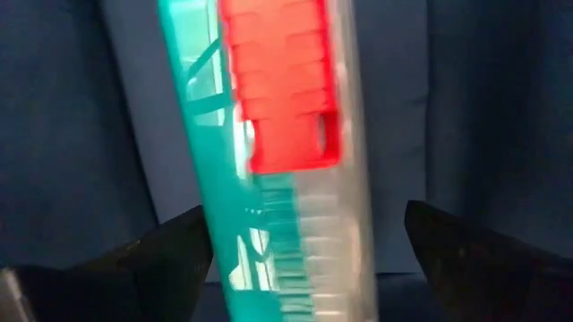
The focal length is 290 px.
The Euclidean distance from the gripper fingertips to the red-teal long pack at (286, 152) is 2 in.
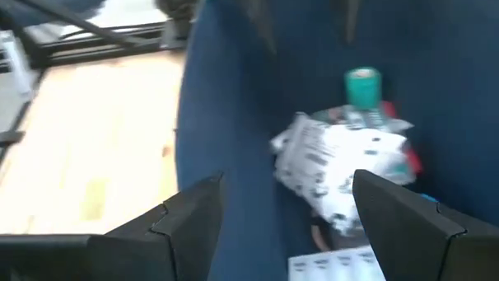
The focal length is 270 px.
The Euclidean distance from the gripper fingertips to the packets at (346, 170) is 8 in.
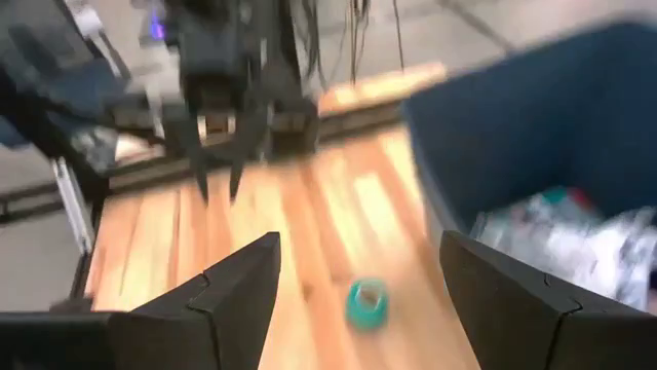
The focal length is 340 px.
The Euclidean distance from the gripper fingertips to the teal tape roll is 13 in.
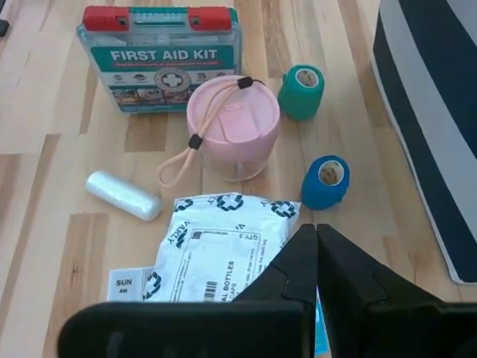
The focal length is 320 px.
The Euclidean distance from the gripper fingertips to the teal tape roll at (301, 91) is 12 in.
